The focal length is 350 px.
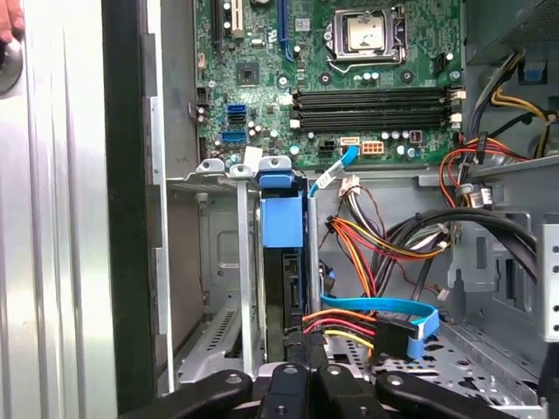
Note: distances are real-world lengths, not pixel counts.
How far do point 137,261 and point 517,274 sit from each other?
0.33 meters

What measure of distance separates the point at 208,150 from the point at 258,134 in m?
0.05

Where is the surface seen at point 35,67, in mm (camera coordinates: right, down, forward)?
(-250, -150, 350)

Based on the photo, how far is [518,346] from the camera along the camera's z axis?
255 millimetres

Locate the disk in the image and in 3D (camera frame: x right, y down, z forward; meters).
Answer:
[283,262], at (0.002, 0.027, 0.189)

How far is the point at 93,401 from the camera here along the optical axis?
35.7cm

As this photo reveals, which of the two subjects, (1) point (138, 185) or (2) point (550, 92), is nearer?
(1) point (138, 185)

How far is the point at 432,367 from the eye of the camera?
0.791ft

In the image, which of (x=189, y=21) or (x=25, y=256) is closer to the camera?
(x=189, y=21)

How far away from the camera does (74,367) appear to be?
356mm

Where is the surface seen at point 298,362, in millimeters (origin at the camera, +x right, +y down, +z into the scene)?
(7, 58, 134)

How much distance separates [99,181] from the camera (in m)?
0.35

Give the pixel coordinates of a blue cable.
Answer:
(382, 305)

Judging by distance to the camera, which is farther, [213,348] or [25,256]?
[25,256]

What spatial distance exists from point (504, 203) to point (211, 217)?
25.3 cm

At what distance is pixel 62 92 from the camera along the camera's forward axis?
349mm

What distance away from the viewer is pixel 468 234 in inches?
11.00

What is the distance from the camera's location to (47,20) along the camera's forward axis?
0.35 metres

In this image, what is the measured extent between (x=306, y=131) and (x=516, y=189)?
0.17 m
